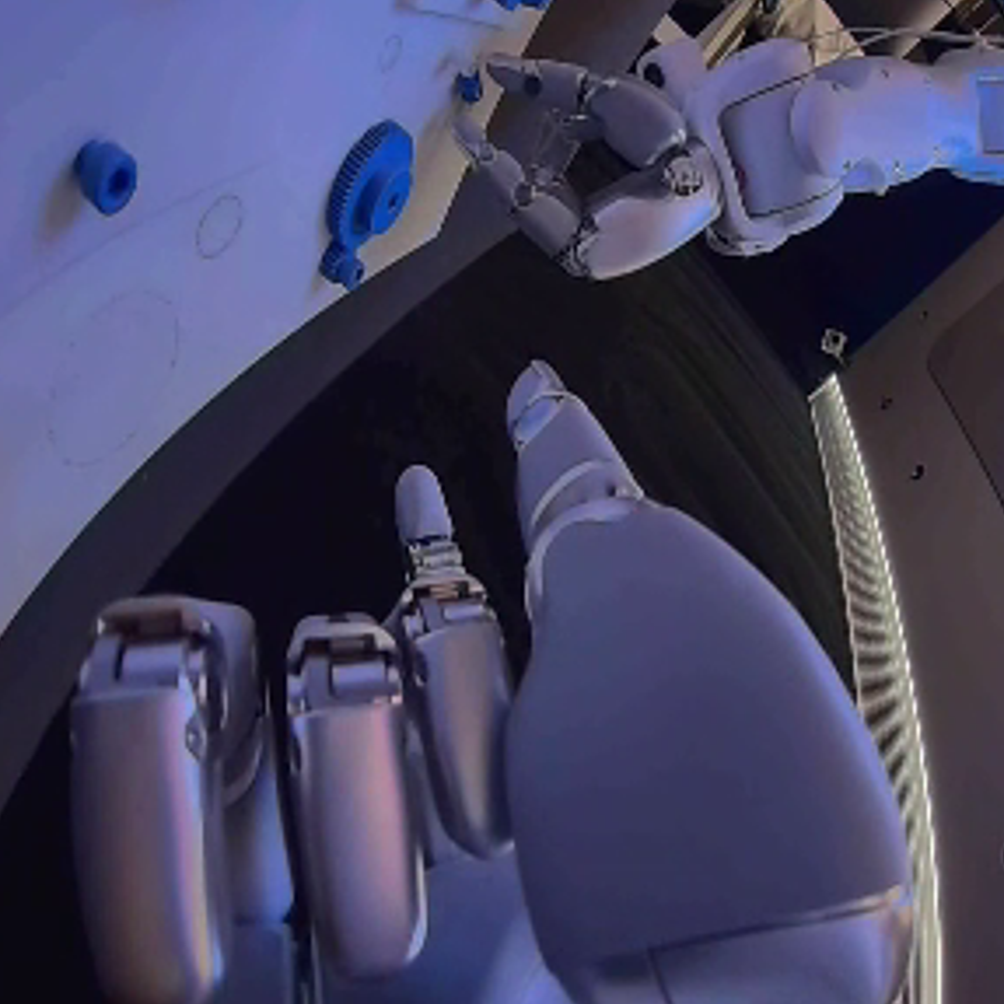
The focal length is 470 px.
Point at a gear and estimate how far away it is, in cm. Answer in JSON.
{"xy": [365, 190], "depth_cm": 20.9}
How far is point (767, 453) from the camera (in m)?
1.836
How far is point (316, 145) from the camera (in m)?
0.165
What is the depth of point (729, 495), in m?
1.465
